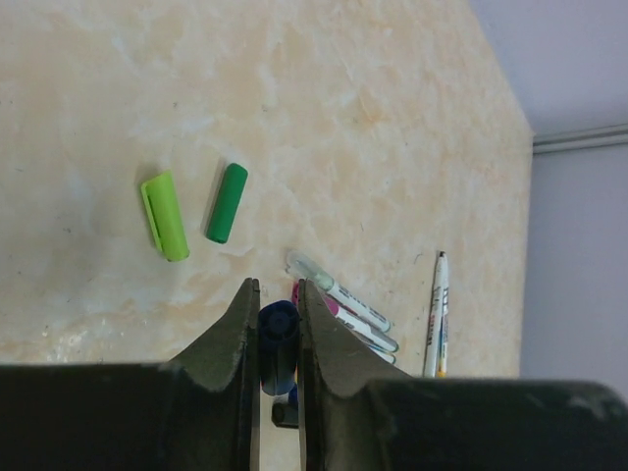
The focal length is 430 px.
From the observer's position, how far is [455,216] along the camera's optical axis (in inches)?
19.45

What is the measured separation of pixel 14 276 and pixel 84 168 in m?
0.05

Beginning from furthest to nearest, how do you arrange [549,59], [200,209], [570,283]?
[570,283]
[549,59]
[200,209]

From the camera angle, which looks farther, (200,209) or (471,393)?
(200,209)

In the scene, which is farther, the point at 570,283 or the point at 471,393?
the point at 570,283

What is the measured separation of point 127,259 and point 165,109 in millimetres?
74

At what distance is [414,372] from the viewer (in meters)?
0.41

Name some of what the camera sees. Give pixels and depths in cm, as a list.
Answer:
- dark green cap (227, 203): 21.9 cm
- pen cap (278, 339): 11.7 cm
- light green cap (165, 216): 18.9 cm

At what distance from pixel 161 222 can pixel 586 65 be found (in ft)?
2.22

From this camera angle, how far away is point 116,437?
1.16 inches

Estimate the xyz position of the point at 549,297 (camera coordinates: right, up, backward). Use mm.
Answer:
(414, -110, -776)

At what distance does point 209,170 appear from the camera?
0.22 meters

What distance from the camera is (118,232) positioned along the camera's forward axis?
0.18 metres

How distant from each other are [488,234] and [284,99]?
41.6cm

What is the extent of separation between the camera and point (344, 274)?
0.32 meters

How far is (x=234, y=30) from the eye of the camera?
235 millimetres

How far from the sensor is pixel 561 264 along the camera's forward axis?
30.85 inches

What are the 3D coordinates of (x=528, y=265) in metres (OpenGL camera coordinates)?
(0.387, -0.054, -0.798)
